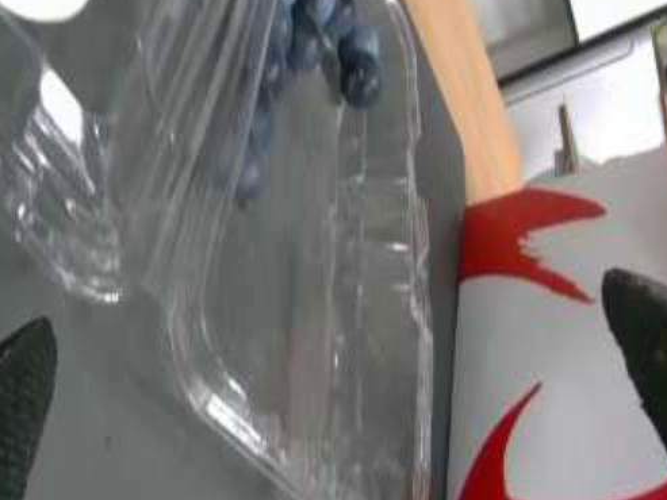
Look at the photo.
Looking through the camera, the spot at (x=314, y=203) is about 0.25 m away.
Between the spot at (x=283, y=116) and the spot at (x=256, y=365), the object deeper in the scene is the spot at (x=283, y=116).
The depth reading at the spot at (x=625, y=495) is 0.29 m.
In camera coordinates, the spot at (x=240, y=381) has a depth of 0.18 m.
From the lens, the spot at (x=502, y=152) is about 0.71 m away.
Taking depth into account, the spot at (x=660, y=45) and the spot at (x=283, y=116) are 2.70 m apart.
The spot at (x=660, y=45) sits 2.58 m from the camera.
